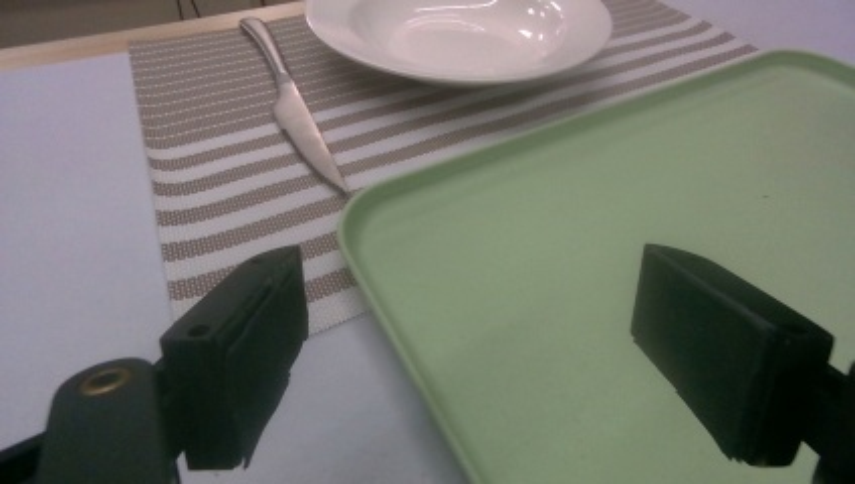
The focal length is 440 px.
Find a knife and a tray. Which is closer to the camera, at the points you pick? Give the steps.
Knife: pixel (297, 115), depth: about 26.8 cm
Tray: pixel (605, 202), depth: about 22.3 cm
Comparison: 22.3 < 26.8
Answer: tray
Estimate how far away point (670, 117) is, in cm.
27.6
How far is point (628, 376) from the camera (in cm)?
16.5
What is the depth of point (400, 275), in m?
0.189
